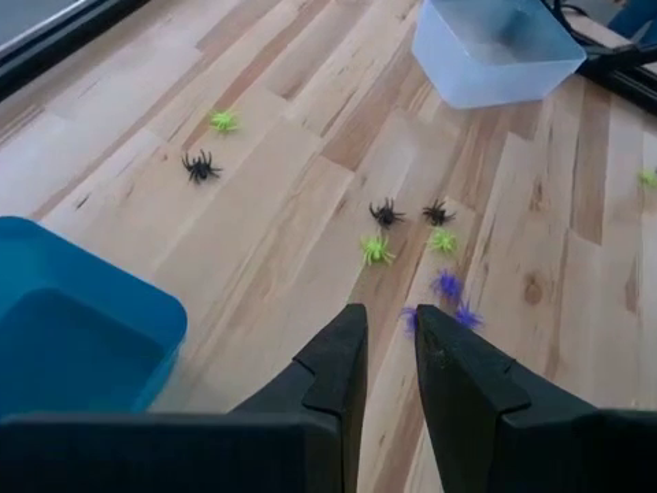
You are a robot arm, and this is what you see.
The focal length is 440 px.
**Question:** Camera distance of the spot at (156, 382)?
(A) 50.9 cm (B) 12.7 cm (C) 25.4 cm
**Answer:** C

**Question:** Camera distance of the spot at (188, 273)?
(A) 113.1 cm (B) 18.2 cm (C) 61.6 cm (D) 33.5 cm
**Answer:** D

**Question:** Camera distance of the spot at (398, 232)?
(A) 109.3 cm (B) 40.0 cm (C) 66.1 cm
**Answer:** B

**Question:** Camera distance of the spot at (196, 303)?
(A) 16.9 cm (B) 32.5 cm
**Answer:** B

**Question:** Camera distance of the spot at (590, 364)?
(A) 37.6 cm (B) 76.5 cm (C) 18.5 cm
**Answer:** A

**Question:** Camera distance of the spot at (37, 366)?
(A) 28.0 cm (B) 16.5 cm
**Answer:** A

